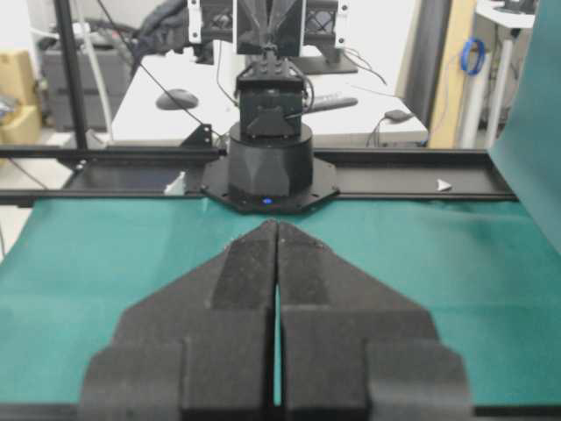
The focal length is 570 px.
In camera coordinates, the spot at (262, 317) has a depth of 9.6 cm.
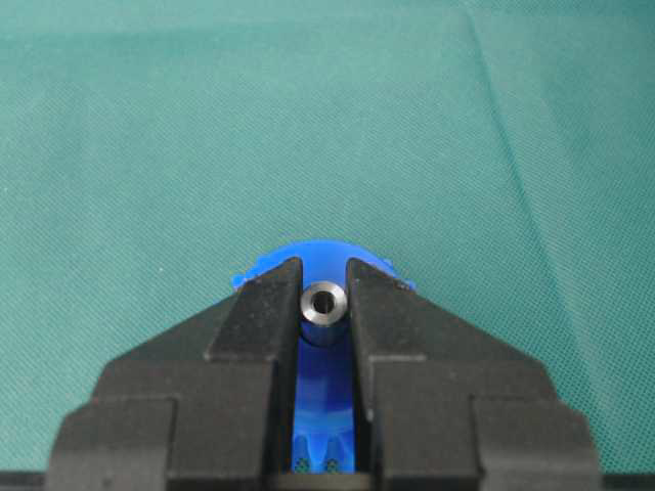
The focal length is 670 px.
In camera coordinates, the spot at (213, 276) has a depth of 22.5 cm.
